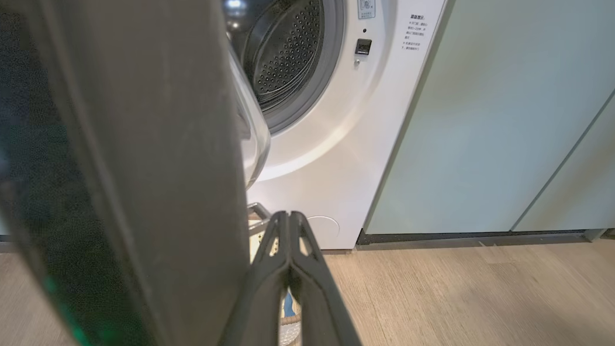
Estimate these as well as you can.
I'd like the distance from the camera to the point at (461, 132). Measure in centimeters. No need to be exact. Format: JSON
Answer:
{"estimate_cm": 56}
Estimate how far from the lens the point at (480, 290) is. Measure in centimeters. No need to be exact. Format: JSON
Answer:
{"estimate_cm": 73}
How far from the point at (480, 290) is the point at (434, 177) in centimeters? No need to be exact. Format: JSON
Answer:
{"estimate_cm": 35}
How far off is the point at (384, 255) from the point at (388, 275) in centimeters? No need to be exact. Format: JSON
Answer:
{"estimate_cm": 7}
